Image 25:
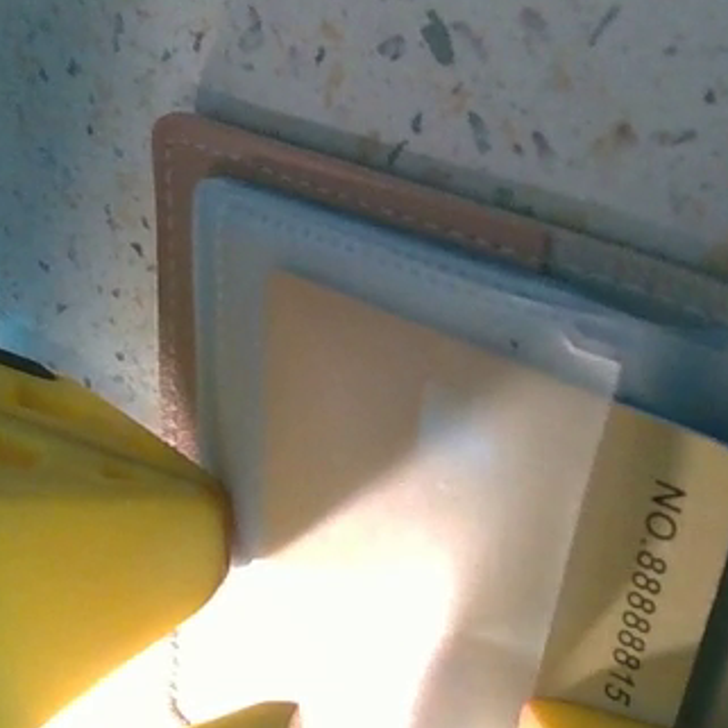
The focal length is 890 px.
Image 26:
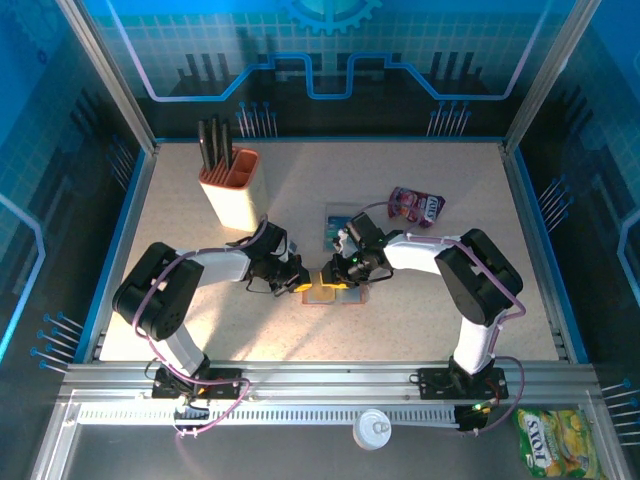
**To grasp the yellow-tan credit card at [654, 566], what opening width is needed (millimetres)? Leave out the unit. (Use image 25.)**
13

